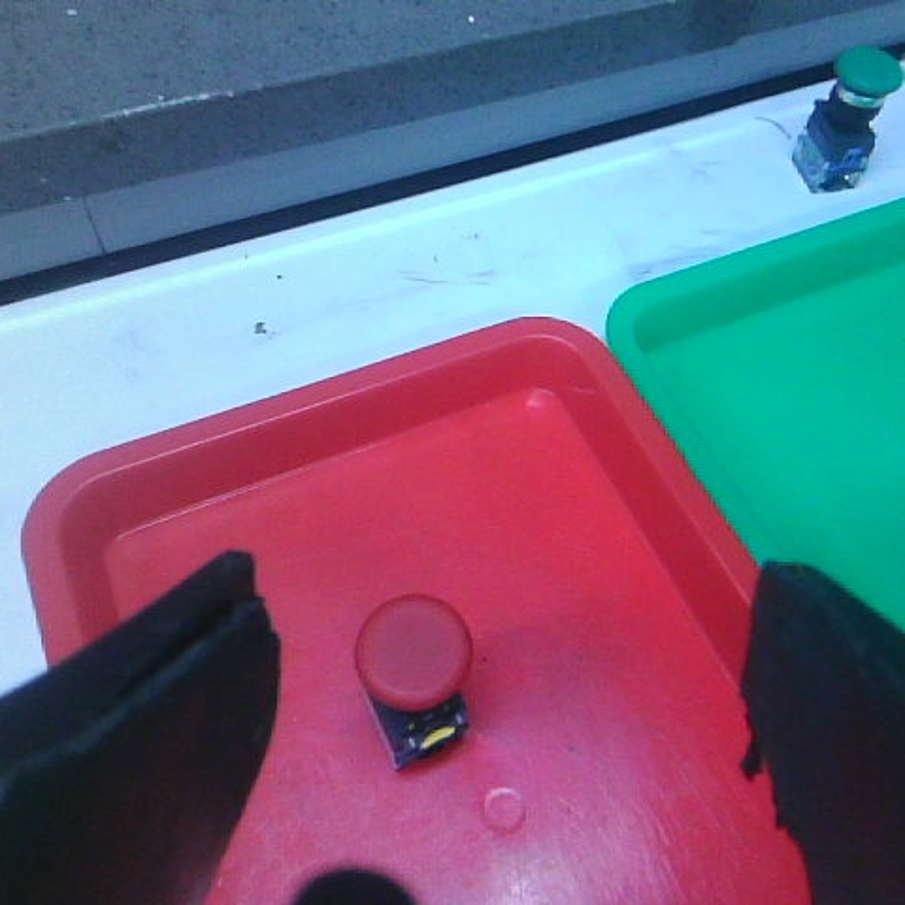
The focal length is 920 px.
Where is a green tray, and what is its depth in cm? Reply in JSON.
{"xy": [888, 385], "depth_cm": 47.9}
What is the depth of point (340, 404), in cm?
40.9
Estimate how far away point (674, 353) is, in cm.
47.9
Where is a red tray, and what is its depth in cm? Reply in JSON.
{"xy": [491, 472], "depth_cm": 42.6}
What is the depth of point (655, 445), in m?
0.41
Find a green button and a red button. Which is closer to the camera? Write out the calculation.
Green button: pixel (868, 70), depth ~ 51.4 cm
Red button: pixel (415, 641), depth ~ 29.7 cm
Comparison: 29.7 < 51.4
Closer to the camera: red button
